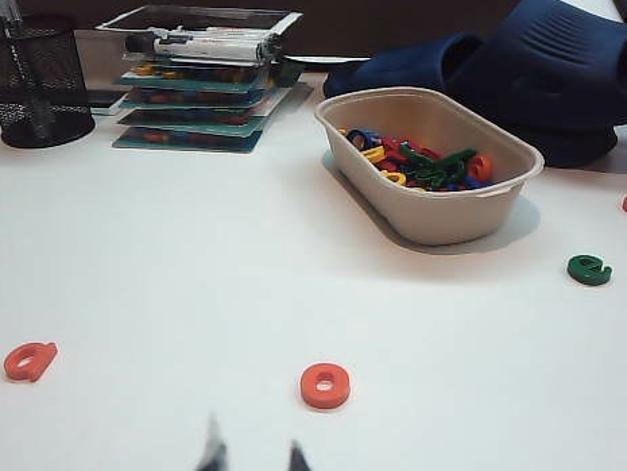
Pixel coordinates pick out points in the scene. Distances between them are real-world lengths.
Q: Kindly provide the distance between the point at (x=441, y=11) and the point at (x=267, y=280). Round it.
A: 41 cm
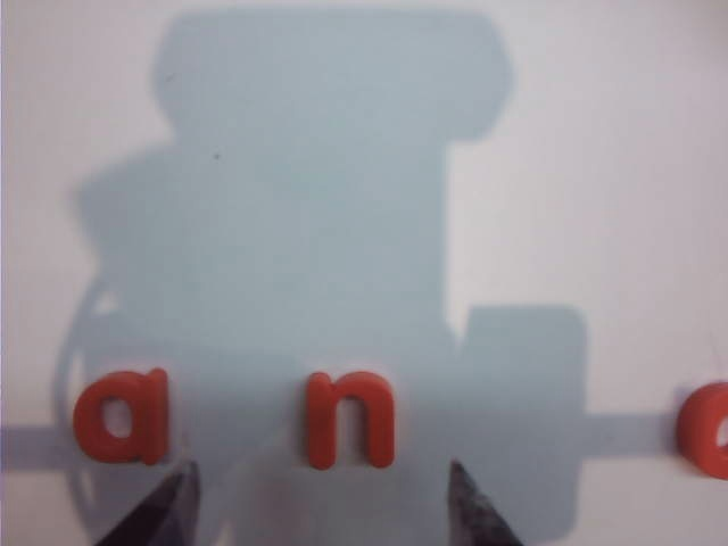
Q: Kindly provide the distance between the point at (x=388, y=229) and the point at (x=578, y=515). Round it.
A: 9 cm
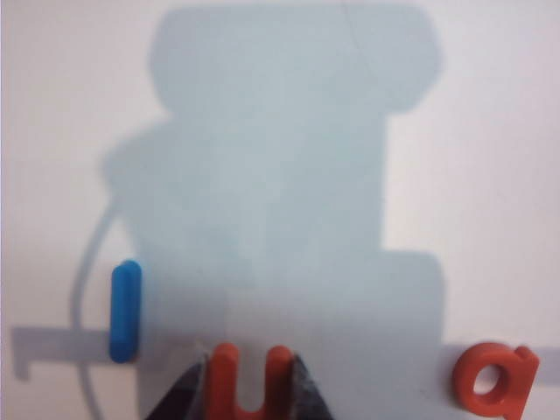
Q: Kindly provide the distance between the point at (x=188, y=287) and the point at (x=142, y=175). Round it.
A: 4 cm
